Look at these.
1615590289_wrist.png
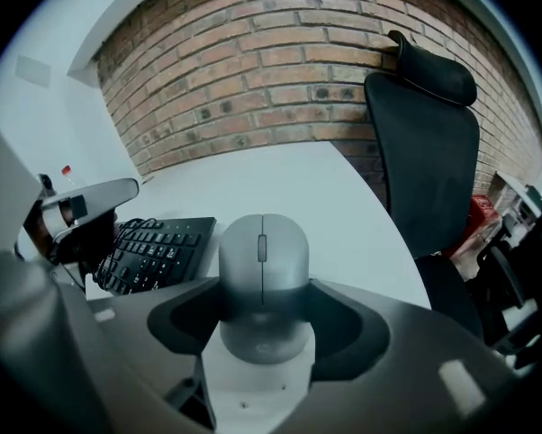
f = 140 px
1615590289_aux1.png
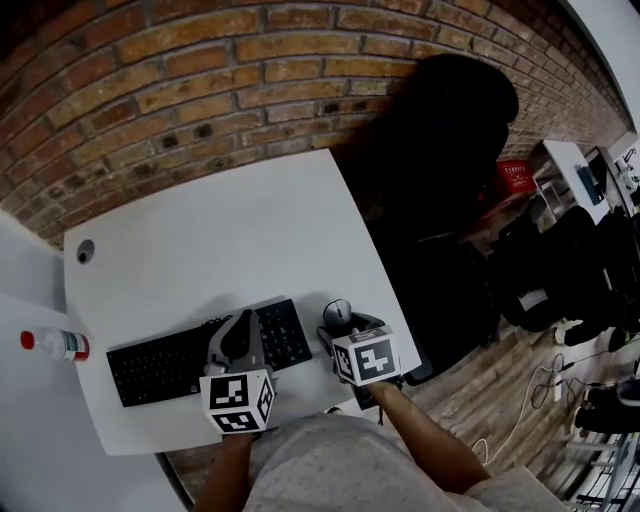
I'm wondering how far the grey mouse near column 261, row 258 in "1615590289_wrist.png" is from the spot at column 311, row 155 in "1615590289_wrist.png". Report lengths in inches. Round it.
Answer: 13
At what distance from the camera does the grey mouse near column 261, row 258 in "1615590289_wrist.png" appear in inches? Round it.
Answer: 3
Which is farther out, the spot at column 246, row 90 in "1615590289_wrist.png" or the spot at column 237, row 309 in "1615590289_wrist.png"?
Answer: spot at column 246, row 90 in "1615590289_wrist.png"
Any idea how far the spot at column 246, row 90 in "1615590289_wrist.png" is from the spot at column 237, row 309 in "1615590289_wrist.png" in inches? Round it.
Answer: 19
